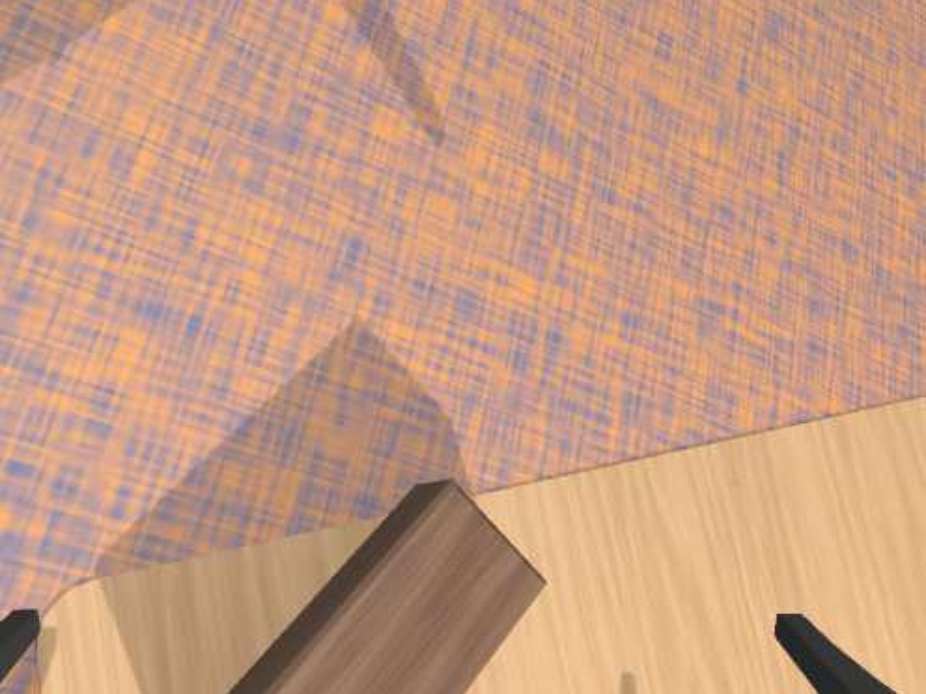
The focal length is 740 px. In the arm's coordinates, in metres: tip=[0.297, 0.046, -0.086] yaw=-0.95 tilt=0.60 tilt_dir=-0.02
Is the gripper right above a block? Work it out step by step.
Block: pixel (363, 668)
Going straight down, the gripper lands at: (376, 613)
Error right in the image ≈ -0.002 m
Error up in the image ≈ -0.008 m
Image right, in the arm's axes = (cos(yaw), sin(yaw)) = (cos(-0.95), sin(-0.95)) = (0.582, -0.813)
Image up, in the arm's axes = (-sin(yaw), cos(yaw)) = (0.813, 0.582)
Move = error right × image right + error up × image up = -0.002 × (0.582, -0.813) + (-0.008) × (0.813, 0.582) = (-0.008, -0.003) m
Target = tip + move = (0.297, 0.046) + (-0.008, -0.003) = (0.289, 0.043) m
Length of the move = √((-0.008)² + (-0.003)²) = 0.009 m
Lined up (within 0.02 m)? 0.009 < 0.02, so yes
